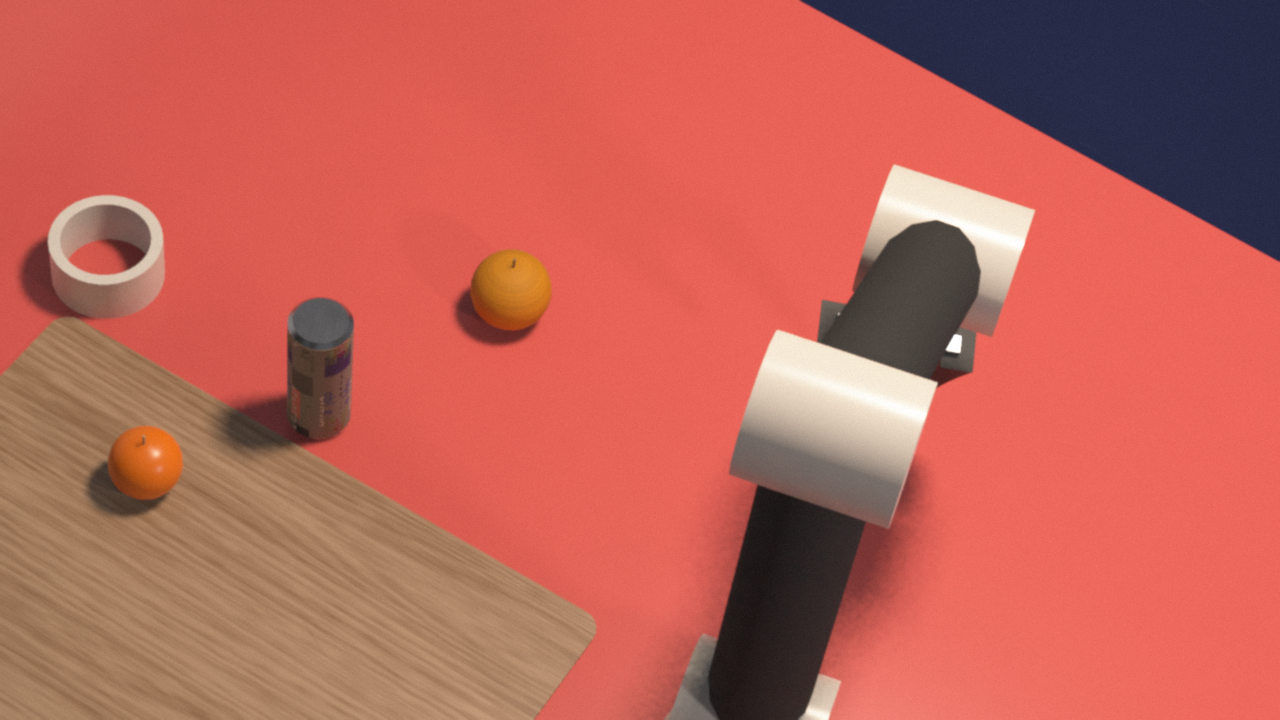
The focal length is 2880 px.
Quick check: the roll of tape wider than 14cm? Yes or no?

no

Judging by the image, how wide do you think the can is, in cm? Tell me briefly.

In reality, the can is 5cm wide.

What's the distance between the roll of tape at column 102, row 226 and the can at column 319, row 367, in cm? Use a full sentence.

A string stretched from the roll of tape at column 102, row 226 to the can at column 319, row 367 would measure 29cm.

